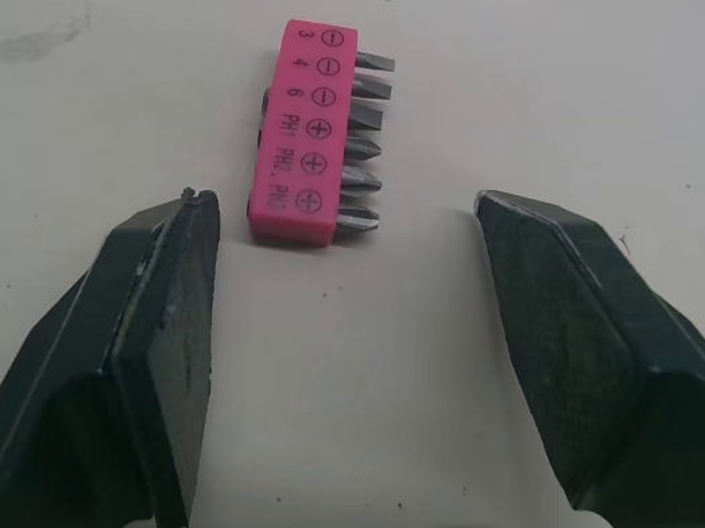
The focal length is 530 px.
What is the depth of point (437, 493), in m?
0.077
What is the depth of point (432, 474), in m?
0.078
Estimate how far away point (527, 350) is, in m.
0.082
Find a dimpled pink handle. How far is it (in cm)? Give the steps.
Pixel: (298, 167)
Opposite edges: (264, 126), (345, 139)
Apparent span = √((345 - 264)² + (139 - 126)²) = 82 px
Real span ≈ 1.5 cm
Distance = focal length × real span / apparent span = 530 × 1.5 / 82 = 9.7 cm
